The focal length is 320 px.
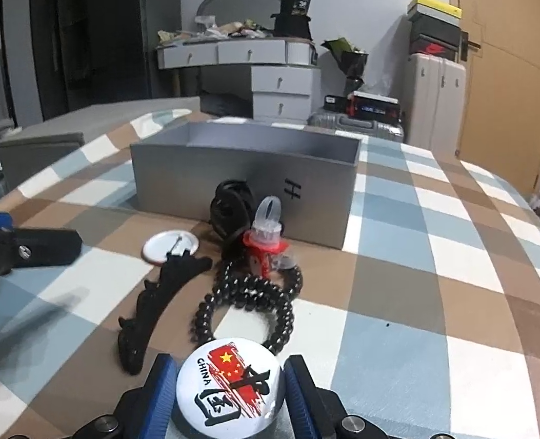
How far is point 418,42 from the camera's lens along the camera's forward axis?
1.419 meters

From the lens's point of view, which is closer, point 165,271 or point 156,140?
point 165,271

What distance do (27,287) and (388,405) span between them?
23.7 cm

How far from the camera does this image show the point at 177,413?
0.358 feet

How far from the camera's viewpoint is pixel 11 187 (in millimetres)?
613

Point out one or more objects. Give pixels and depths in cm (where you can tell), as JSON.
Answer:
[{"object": "open grey box", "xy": [243, 181], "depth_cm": 21.3}, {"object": "round white pin badge", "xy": [227, 391], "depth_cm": 10.2}, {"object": "red-and-clear plastic trinket", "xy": [264, 238]}, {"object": "black spiral hair tie", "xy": [248, 307]}]

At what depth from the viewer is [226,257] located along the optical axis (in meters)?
0.201

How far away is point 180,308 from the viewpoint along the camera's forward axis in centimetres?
16.7

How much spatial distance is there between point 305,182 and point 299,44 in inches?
65.53

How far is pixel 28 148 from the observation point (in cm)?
51.2

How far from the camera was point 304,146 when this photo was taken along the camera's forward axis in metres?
0.301

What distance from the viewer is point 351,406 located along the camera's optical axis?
118 mm

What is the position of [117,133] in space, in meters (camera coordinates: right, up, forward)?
(-0.257, 0.162, 0.494)

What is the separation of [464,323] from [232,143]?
10.39 inches

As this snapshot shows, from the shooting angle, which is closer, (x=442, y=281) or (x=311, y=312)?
(x=311, y=312)

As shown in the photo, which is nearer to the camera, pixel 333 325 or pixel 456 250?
pixel 333 325

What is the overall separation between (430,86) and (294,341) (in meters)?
1.665

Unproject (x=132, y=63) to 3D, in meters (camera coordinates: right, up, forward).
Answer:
(-0.858, 1.089, 1.789)
